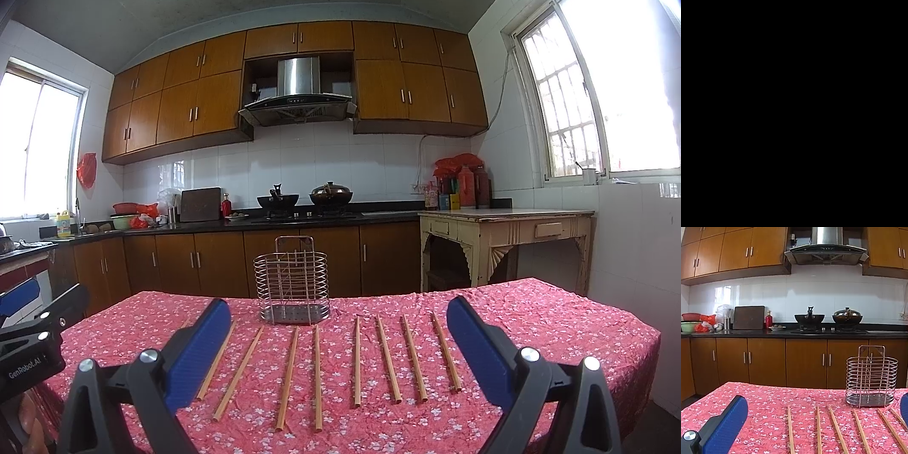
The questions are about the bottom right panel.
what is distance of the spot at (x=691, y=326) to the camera 208.7 cm
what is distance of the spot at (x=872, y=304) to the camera 202.7 cm
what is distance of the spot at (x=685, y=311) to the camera 241.8 cm
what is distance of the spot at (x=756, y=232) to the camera 182.1 cm
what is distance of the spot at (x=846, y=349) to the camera 157.2 cm
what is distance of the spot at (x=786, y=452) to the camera 28.8 cm
